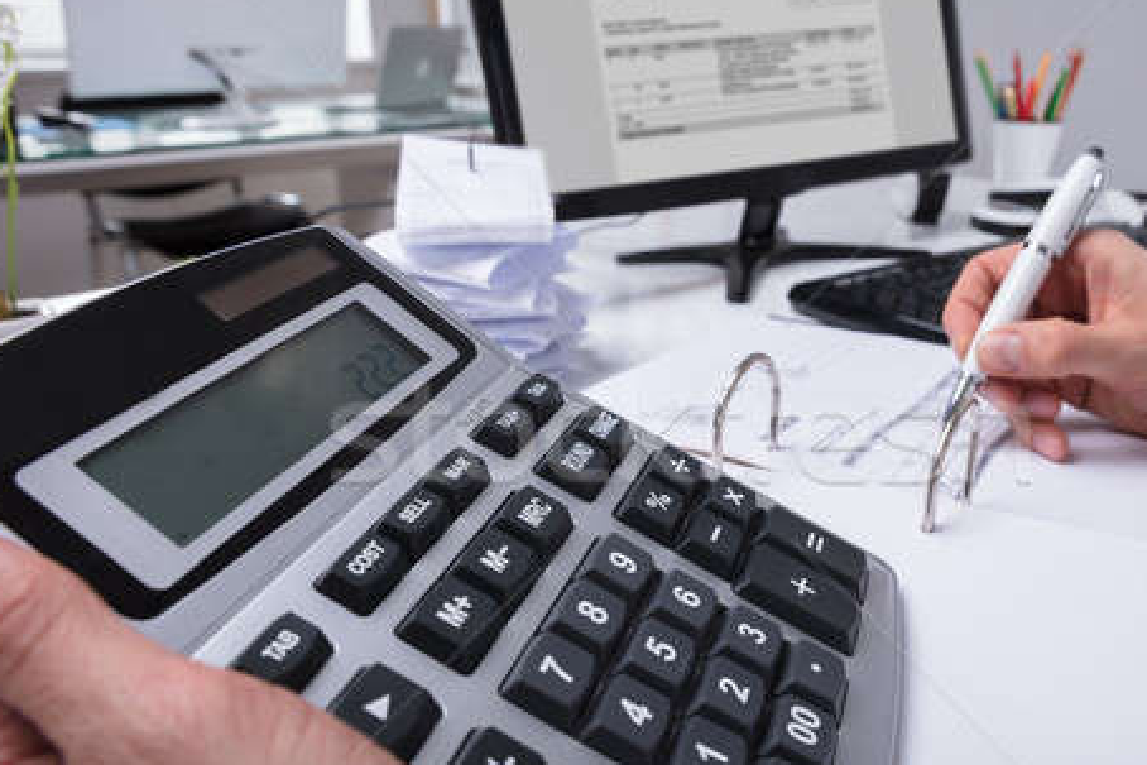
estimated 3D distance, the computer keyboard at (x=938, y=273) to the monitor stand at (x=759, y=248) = 169 millimetres
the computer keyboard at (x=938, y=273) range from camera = 853 millimetres
